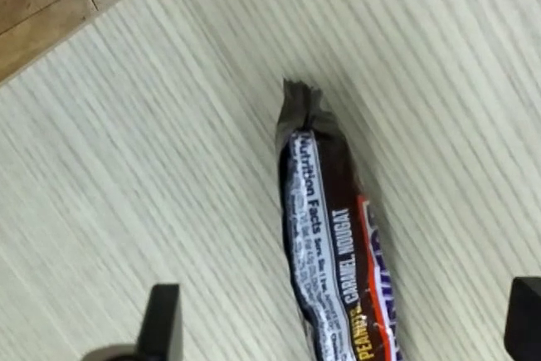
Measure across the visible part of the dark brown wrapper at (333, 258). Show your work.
Physical span ≈ 3.2 cm
Endpoints: (288, 271), (380, 246)
Apparent span = sqrt((380 - 288)^2 + (271 - 246)^2) = 95 px
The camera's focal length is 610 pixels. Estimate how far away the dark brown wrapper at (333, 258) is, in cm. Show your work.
Distance = focal length * physical span / apparent span = 610 * 3.2 / 95 = 20.5 cm
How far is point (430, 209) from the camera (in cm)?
21.4
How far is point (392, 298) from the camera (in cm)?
22.6
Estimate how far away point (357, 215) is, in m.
0.19
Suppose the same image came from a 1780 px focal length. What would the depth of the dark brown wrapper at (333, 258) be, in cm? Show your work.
Distance = focal length * physical span / apparent span = 1780 * 3.2 / 95 = 60.0 cm
